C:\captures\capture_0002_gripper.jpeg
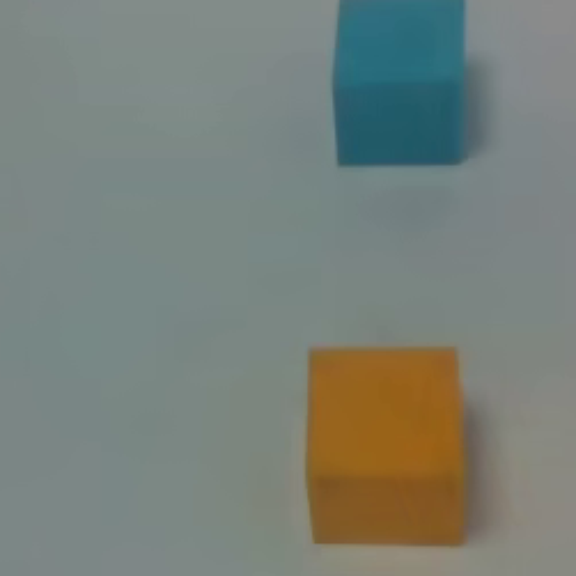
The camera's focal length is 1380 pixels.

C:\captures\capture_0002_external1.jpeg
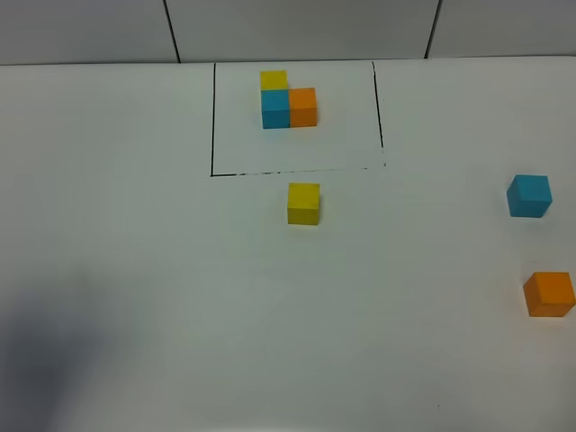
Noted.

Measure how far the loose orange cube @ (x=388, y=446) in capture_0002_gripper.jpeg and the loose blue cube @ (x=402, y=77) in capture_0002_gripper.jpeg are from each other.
13.4 cm

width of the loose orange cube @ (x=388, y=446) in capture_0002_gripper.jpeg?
3.9 cm

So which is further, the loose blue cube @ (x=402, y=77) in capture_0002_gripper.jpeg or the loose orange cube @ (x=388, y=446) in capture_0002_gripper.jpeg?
The loose blue cube

